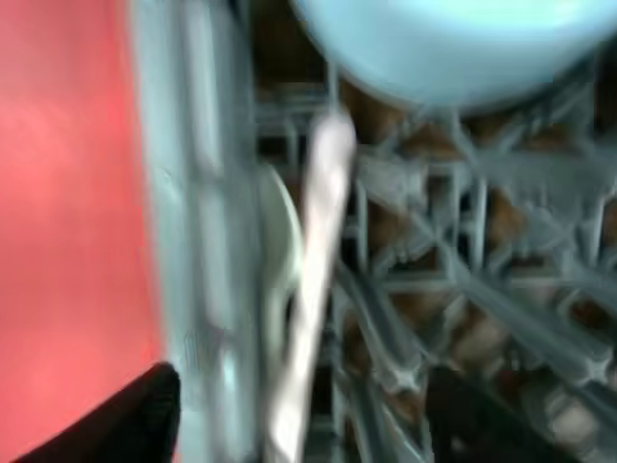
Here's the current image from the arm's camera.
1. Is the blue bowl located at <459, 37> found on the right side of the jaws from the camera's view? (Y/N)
Y
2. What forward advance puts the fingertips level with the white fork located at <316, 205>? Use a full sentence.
In the gripper's forward direction, the gap from the tips to the white fork located at <316, 205> measures 3.1 in.
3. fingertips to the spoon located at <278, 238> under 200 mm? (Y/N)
Y
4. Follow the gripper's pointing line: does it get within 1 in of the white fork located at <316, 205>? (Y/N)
Y
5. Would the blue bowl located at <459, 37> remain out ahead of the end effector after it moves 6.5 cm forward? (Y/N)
N
